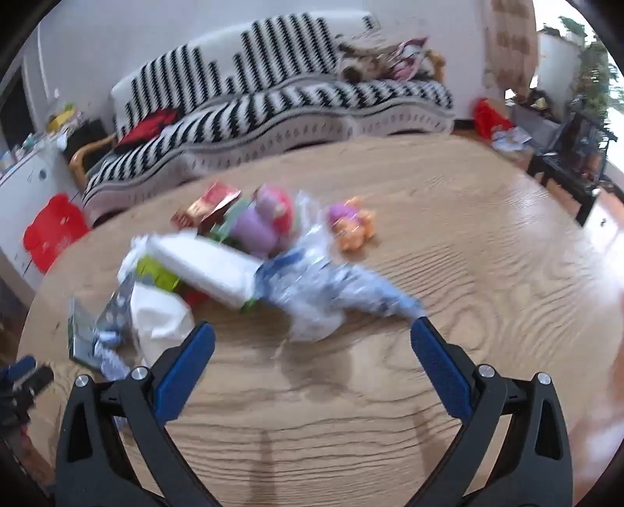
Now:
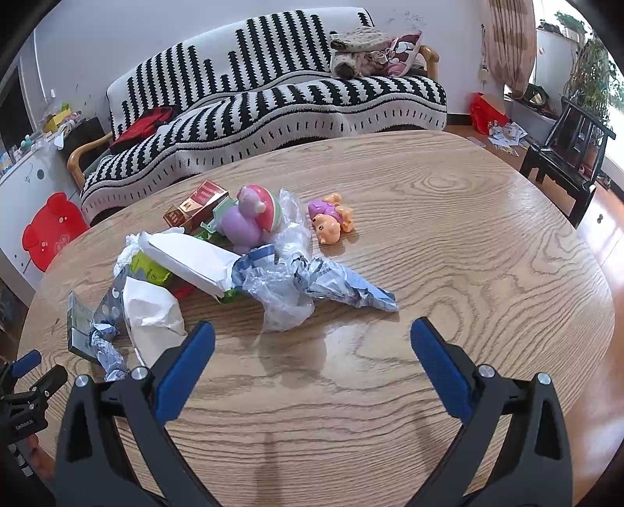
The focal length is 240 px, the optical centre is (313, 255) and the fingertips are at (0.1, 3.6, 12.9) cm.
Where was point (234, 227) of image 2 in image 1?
[250, 231]
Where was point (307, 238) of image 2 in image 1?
[329, 244]
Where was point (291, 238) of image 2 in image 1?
[312, 244]
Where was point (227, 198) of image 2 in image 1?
[240, 200]
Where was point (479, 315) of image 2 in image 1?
[502, 322]
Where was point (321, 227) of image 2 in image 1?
[343, 232]
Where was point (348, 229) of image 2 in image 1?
[370, 234]
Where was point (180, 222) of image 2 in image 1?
[189, 225]
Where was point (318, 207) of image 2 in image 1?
[339, 211]
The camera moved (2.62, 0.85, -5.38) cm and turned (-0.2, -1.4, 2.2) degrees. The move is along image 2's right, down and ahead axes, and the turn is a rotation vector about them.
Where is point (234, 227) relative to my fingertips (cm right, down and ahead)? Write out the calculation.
Match in image 1: (250, 231)
Lens distortion: too large to triangulate
Depth ≈ 22.9 cm
Right of the camera ≈ -7.8 cm
Down from the camera ≈ -2.8 cm
From the fingertips = (right, down, depth) - fingertips = (-7.8, -2.8, 22.9) - (0.1, 3.6, 12.9) = (-7.9, -6.4, 10.0) cm
Between the fingers? no
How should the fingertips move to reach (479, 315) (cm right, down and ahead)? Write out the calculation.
Match in image 1: (502, 322)
Lens distortion: too large to triangulate
Depth ≈ 16.4 cm
Right of the camera ≈ 14.2 cm
Down from the camera ≈ 5.1 cm
From the fingertips = (right, down, depth) - fingertips = (14.2, 5.1, 16.4) - (0.1, 3.6, 12.9) = (14.1, 1.5, 3.5) cm
Between the fingers? no
